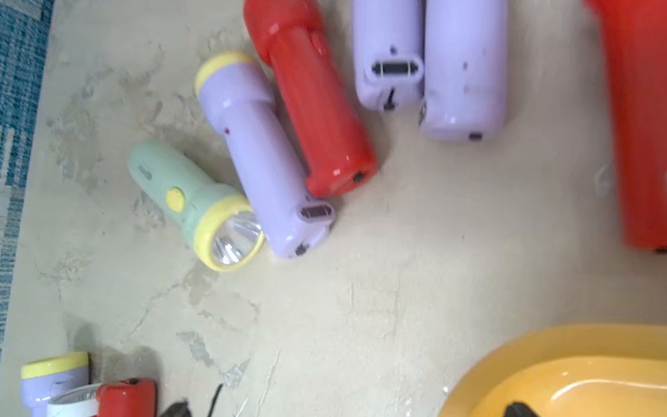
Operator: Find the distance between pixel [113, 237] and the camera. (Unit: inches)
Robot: Around 14.4 in.
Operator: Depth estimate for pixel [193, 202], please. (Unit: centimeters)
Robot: Around 24.7 cm.
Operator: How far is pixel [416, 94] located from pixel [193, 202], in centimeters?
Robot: Around 14.7 cm.
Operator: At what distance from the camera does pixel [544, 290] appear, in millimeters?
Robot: Around 172 mm.
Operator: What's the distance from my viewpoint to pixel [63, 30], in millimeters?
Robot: Around 468 mm.
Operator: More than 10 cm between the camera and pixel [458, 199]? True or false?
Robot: True.
